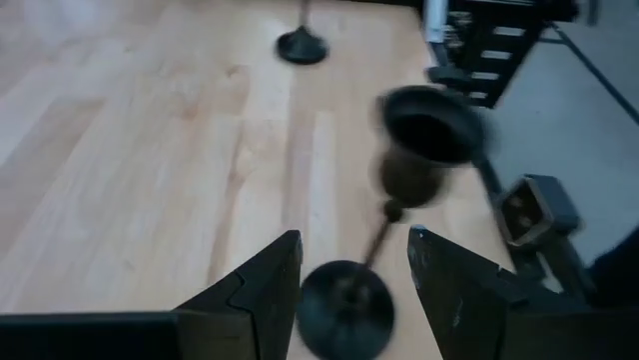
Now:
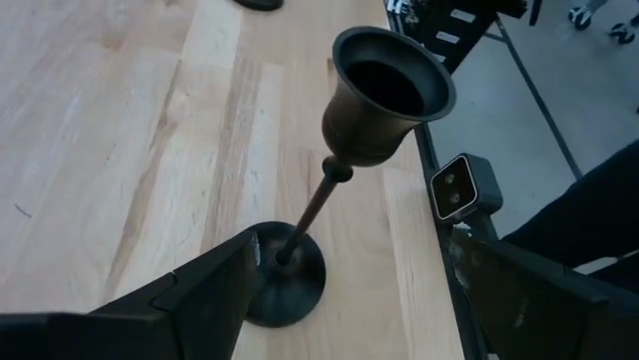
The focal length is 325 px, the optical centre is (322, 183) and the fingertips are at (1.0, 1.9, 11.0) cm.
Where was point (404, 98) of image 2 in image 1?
[444, 142]
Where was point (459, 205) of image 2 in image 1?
[531, 229]
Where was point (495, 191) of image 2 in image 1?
[568, 210]
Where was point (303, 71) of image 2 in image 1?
[352, 113]
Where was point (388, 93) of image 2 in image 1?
[427, 138]
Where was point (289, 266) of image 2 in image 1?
[357, 304]
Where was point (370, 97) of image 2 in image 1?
[413, 148]
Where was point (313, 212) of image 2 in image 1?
[374, 247]
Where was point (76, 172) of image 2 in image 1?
[167, 228]
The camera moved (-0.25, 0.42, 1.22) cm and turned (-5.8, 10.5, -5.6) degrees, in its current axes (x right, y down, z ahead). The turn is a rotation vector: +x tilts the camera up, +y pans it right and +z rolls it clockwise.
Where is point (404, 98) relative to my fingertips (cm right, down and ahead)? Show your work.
Match in image 1: (444, 142)
Lens distortion: small
Without the rotation = (444, 142) rotated by (5.8, -10.5, 5.6) degrees = (386, 120)
Disparity in y = 120 - 98 = 22 px
Pixels from centre = 120 - 183 = -63 px
Depth = (focal length * move down - pixels from centre * move ahead) / disparity = (325 * 0.42 - (-63) * 1.22) / 22 = (136.5 - (-76.86)) / 22 = 213.36 / 22 = 9.7 cm
Right of the camera = (x - centre x) * depth / focal length = (404 - 322) * 9.7 / 325 = 2.4 cm
Down from the camera = (y - centre y) * depth / focal length = (98 - 183) * 9.7 / 325 = -2.5 cm
From the fingertips = (right, down, depth) - fingertips = (2.4, -2.5, 9.7) - (1.0, 1.9, 11.0) = (1.4, -4.4, -1.3) cm
If I closed now, would that point be between the fingertips? no
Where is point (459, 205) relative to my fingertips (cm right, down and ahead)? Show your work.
Match in image 1: (531, 229)
Lens distortion: small
Without the rotation = (531, 229) rotated by (5.8, -10.5, 5.6) degrees = (450, 209)
Disparity in x = 450 - 459 = -9 px, too small to triangulate
Depth by eye ~ 25.1 cm
Right of the camera = (x - centre x) * depth / focal length = (459 - 322) * 25.1 / 325 = 10.6 cm
Down from the camera = (y - centre y) * depth / focal length = (205 - 183) * 25.1 / 325 = 1.7 cm
From the fingertips = (right, down, depth) - fingertips = (10.6, 1.7, 25.1) - (1.0, 1.9, 11.0) = (9.6, -0.2, 14.1) cm
If I closed now, would that point be between the fingertips? no
